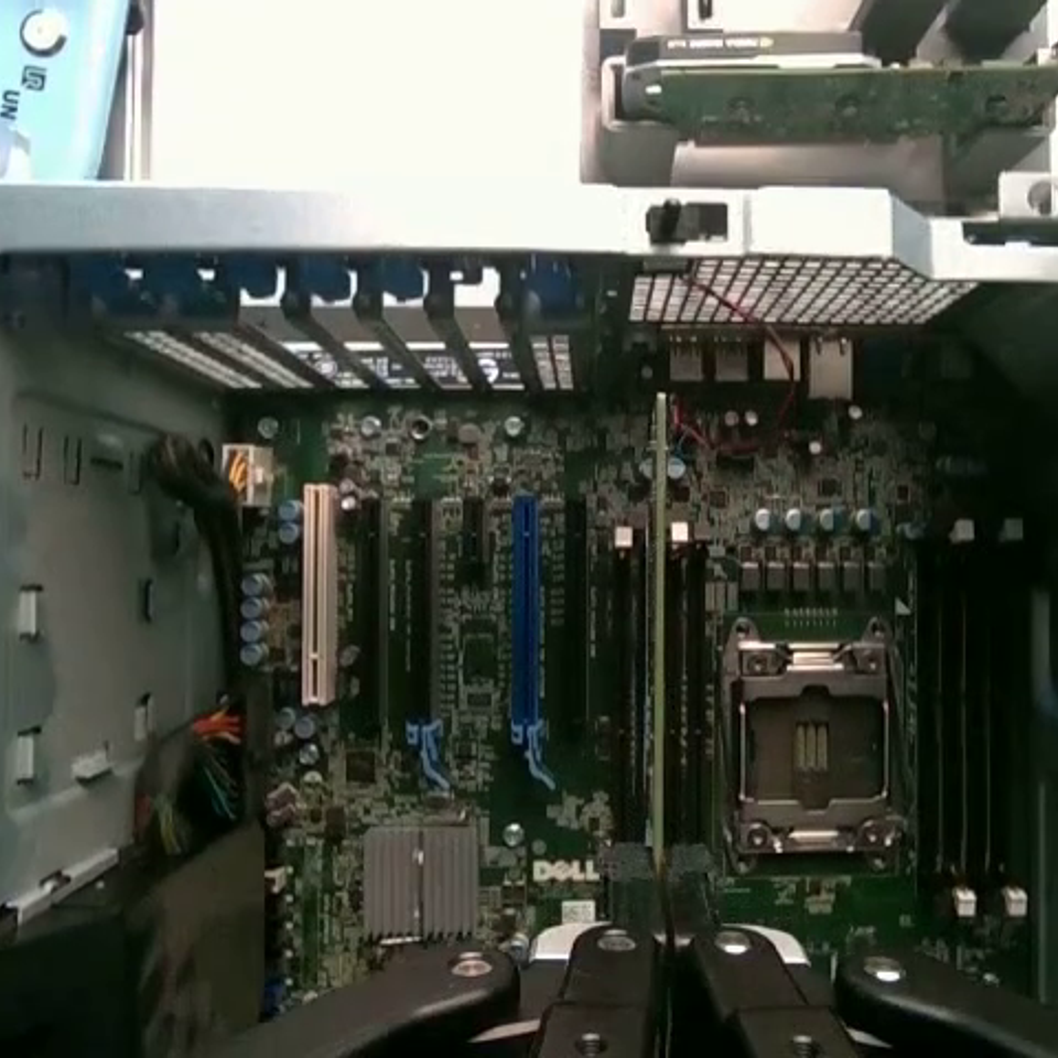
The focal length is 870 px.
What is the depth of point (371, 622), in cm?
34.8
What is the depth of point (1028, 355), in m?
0.291
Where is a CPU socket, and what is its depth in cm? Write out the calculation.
Position in the image: (816, 748)
Opposite edges: (808, 641), (818, 852)
Span in the image = √((818 - 808)² + (852 - 641)²) = 211 px
True span ≈ 8.5 cm
Distance from the camera = focal length × true span / span in the image = 870 × 8.5 / 211 = 35.0 cm
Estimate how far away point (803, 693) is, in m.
0.352
